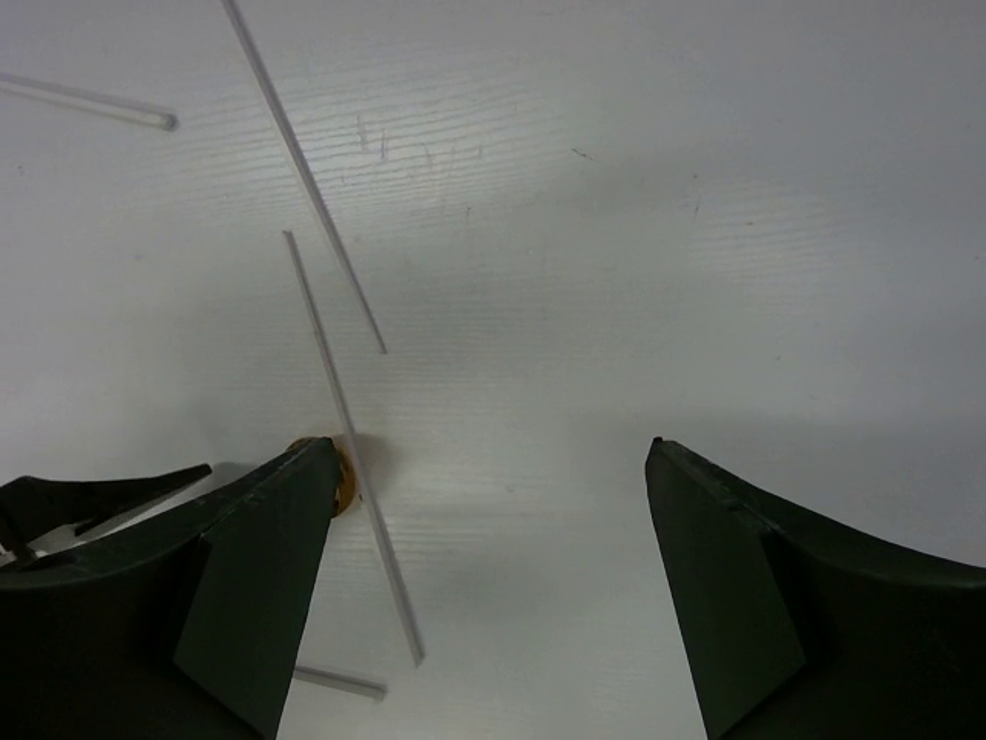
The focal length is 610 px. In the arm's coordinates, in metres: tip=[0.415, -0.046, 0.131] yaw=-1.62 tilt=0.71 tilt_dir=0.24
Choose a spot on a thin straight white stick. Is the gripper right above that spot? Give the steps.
Thin straight white stick: at (378, 524)
Where the gripper would land: (560, 363)
Offset right in the picture ≈ -0.092 m
Offset up in the picture ≈ -0.087 m
Picture right, in the arm's axes = (cos(yaw), sin(yaw)) = (cos(-1.62), sin(-1.62)) = (-0.049, -0.999)
Picture up, in the arm's axes = (-sin(yaw), cos(yaw)) = (0.999, -0.049)
Move = offset right · picture right + offset up · picture up = -0.092 · (-0.049, -0.999) + (-0.087) · (0.999, -0.049) = (-0.082, 0.096) m
New position = tip + move = (0.415, -0.046) + (-0.082, 0.096) = (0.333, 0.050) m
Length of the move = √((-0.082)² + 0.096²) = 0.126 m
Lined up (within 0.02 m)? 0.126 ≥ 0.02, so no
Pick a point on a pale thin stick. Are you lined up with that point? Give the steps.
Pale thin stick: at (120, 108)
Where the gripper would land: (560, 363)
Offset right in the picture ≈ -0.221 m
Offset up in the picture ≈ 0.123 m
Picture right, in the arm's axes = (cos(yaw), sin(yaw)) = (cos(-1.62), sin(-1.62)) = (-0.049, -0.999)
Picture up, in the arm's axes = (-sin(yaw), cos(yaw)) = (0.999, -0.049)
Move = offset right · picture right + offset up · picture up = -0.221 · (-0.049, -0.999) + 0.123 · (0.999, -0.049) = (0.134, 0.215) m
New position = tip + move = (0.415, -0.046) + (0.134, 0.215) = (0.549, 0.169) m
Length of the move = √(0.134² + 0.215²) = 0.253 m
Lined up (within 0.02 m)? 0.253 ≥ 0.02, so no
